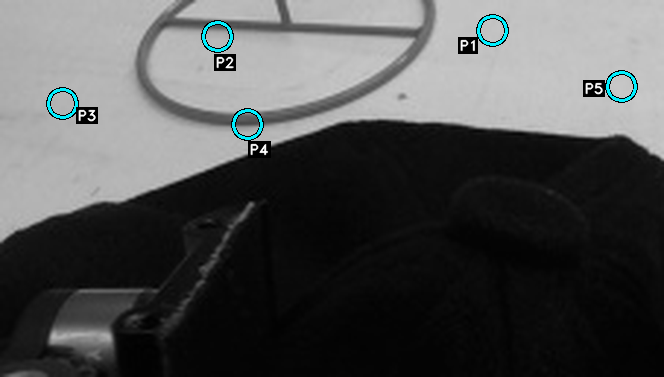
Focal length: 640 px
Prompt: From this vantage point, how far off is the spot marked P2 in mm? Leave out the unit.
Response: 344

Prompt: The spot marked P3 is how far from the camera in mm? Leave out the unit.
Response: 322

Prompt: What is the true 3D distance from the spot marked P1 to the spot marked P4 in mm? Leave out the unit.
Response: 126

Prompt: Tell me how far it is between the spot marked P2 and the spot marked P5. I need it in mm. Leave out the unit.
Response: 203

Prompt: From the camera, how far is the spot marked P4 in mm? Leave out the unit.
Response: 284

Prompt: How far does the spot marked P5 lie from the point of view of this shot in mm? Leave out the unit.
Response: 257

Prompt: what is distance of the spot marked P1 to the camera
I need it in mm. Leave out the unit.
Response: 305

